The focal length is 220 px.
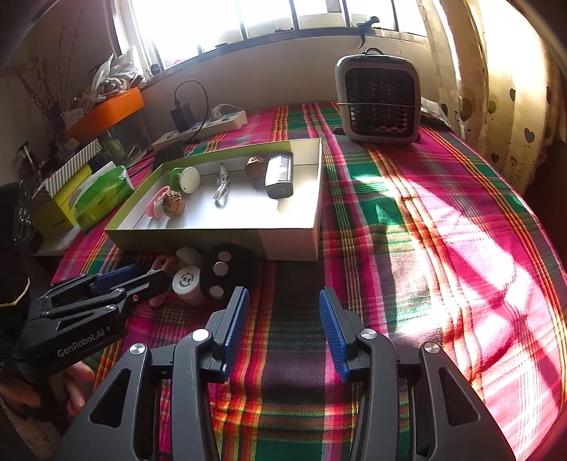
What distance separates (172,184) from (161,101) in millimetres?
498

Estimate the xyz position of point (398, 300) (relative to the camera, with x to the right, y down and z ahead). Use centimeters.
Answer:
(7.8, 4.2, 12.8)

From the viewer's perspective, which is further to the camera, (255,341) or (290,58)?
(290,58)

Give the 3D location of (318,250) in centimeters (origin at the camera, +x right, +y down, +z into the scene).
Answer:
(2.8, 1.0, 16.9)

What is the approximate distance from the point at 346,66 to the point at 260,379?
1.096 feet

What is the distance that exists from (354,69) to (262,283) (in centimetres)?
27.4

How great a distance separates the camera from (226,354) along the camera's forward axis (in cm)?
7.1

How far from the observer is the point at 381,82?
205 mm

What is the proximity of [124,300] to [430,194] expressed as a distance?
0.28m

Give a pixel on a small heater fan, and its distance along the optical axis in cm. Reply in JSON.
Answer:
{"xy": [377, 103], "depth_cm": 22.7}

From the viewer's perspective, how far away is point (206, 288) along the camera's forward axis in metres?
0.14

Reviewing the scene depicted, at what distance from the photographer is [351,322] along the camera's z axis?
0.282 ft

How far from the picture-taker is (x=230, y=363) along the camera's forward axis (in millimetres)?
73

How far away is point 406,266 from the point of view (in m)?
0.14

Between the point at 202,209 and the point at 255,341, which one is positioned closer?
the point at 255,341

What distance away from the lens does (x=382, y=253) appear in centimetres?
15.5

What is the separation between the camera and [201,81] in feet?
1.57

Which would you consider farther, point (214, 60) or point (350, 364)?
point (214, 60)
